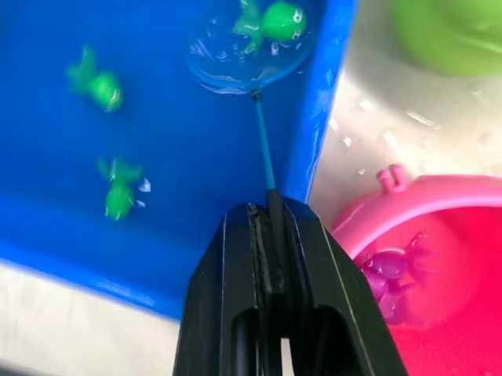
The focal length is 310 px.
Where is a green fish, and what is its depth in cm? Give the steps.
Location: (281, 21)
Edges: (234, 27), (306, 27)
Size in the image = 306 − 234 = 72 px
Real size ≈ 3.7 cm
Distance from the camera = focal length × real size / size in the image = 310 × 3.7 / 72 = 15.9 cm
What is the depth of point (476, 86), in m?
0.169
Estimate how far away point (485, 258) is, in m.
0.161
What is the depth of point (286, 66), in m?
0.159
